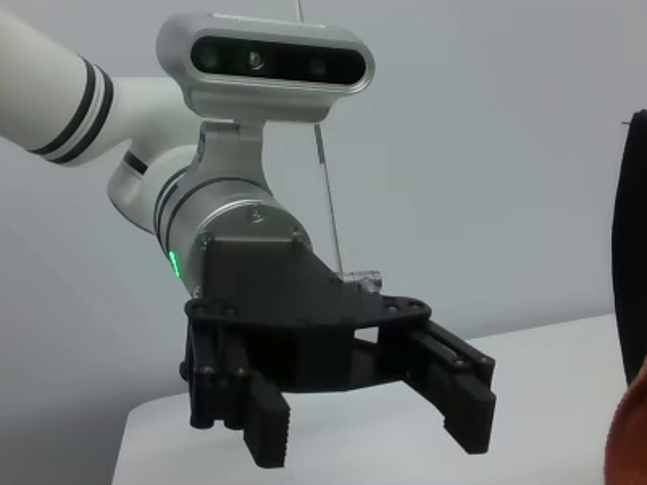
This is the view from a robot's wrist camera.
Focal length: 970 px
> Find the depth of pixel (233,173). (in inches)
18.8 inches
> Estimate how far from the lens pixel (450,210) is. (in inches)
32.4 inches
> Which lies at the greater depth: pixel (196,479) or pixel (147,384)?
pixel (147,384)
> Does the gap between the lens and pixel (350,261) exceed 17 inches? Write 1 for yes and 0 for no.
1
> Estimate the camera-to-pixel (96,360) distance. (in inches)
31.8 inches
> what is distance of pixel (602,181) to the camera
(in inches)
33.0 inches
